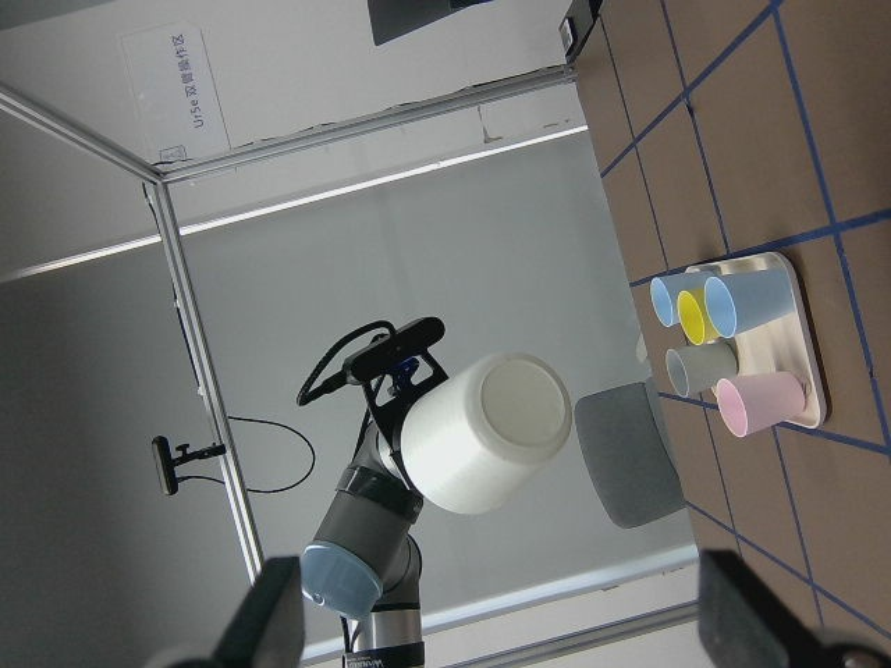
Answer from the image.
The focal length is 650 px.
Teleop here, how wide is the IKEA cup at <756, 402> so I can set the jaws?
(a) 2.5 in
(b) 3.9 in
a
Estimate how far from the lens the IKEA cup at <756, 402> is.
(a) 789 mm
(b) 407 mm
a
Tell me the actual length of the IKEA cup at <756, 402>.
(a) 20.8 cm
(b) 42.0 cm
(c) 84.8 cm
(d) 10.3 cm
d
